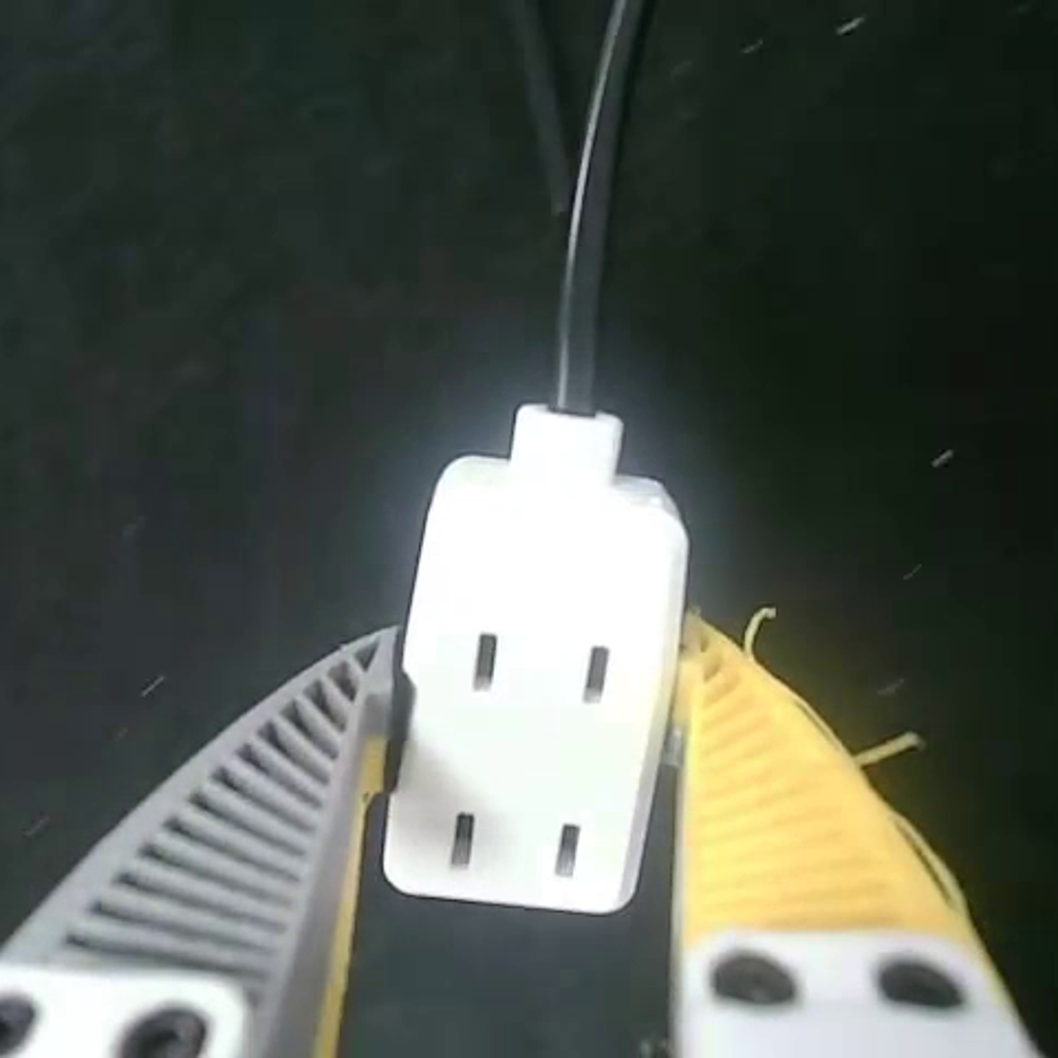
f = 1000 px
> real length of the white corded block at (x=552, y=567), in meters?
0.062 meters
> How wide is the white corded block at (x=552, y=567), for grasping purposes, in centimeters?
3.2 centimeters
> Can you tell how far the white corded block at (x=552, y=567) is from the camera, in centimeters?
11.9 centimeters
